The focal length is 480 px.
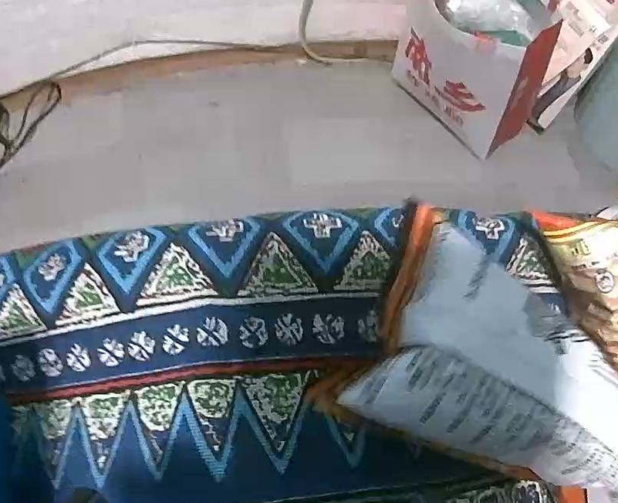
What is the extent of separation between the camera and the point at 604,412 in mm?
106

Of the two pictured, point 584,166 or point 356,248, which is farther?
point 584,166

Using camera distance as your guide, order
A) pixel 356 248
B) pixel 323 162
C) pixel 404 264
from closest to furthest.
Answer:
pixel 404 264
pixel 356 248
pixel 323 162

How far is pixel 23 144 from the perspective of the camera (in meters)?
0.664

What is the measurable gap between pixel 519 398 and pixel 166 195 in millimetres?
578

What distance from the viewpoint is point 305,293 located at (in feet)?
0.564

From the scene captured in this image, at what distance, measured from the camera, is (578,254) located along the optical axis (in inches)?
5.98

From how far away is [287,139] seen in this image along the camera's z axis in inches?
26.55

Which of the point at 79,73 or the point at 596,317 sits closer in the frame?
the point at 596,317

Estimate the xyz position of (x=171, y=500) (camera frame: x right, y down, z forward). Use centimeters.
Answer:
(-4.6, 8.3, 13.9)

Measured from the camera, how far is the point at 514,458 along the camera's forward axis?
0.408 feet

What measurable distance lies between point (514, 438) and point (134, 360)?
13.1cm

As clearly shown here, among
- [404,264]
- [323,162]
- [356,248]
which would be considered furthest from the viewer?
[323,162]

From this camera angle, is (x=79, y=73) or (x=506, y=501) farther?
(x=79, y=73)

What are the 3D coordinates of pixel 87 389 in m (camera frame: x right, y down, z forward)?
(-0.083, 0.049, 0.158)

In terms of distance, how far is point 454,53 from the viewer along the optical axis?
0.522 meters

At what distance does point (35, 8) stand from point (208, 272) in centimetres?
64.2

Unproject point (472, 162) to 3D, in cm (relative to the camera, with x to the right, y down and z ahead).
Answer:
(24.7, -14.3, 68.6)

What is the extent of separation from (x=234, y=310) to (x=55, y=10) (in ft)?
2.135

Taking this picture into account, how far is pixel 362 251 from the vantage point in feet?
0.581

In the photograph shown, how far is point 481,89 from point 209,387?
20.98 inches

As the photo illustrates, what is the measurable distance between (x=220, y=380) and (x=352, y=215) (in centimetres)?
8.2

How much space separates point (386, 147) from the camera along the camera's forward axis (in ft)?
2.237
